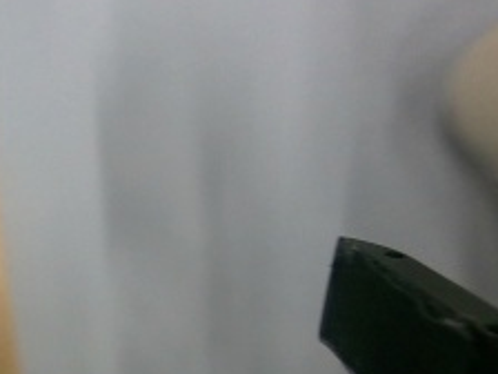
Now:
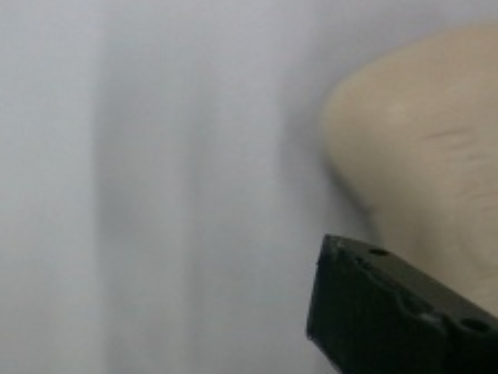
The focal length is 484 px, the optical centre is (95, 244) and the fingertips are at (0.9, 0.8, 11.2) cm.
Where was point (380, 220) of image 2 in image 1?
out of view
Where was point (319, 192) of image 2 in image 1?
[436, 168]
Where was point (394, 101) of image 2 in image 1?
out of view
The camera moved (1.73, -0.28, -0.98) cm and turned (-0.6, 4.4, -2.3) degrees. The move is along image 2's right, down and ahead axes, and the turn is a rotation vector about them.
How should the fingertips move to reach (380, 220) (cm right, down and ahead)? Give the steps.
In image 1: out of view, so can't triangulate
Depth: about 15.1 cm
Right of the camera = (x - centre x) * depth / focal length = (380 - 95) * 15.1 / 484 = 8.9 cm
Down from the camera = (y - centre y) * depth / focal length = (220 - 244) * 15.1 / 484 = -0.7 cm
Offset = (right, down, depth) - fingertips = (8.9, -0.7, 15.1) - (0.9, 0.8, 11.2) = (8.0, -1.5, 3.9) cm
Is that point where the fingertips would close? no
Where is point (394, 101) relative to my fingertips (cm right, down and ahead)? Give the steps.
In image 1: out of view, so can't triangulate
Depth: about 14.2 cm
Right of the camera = (x - centre x) * depth / focal length = (394 - 95) * 14.2 / 484 = 8.8 cm
Down from the camera = (y - centre y) * depth / focal length = (101 - 244) * 14.2 / 484 = -4.2 cm
Offset = (right, down, depth) - fingertips = (8.8, -4.2, 14.2) - (0.9, 0.8, 11.2) = (7.9, -5.0, 3.0) cm
Is that point where the fingertips would close? no
